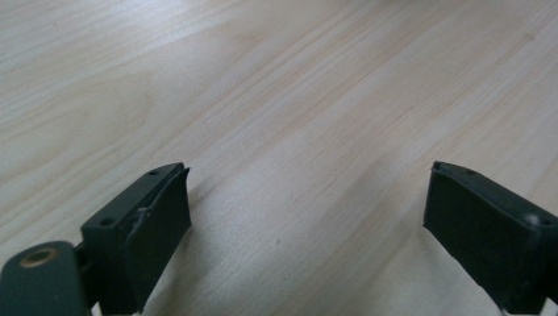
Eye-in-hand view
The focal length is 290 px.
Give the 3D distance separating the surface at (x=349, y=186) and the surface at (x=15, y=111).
142 millimeters
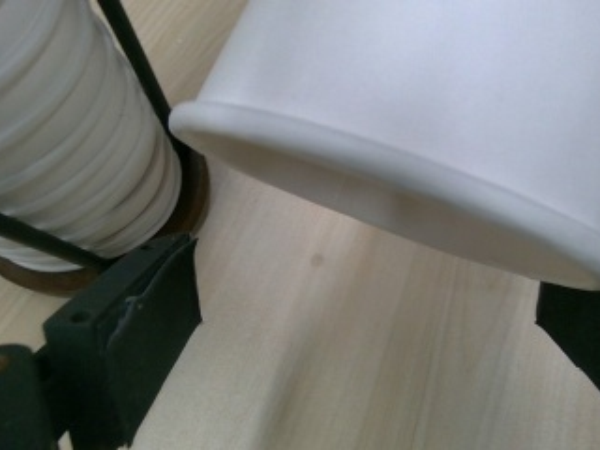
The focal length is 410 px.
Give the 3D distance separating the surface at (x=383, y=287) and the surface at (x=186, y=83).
160 millimeters
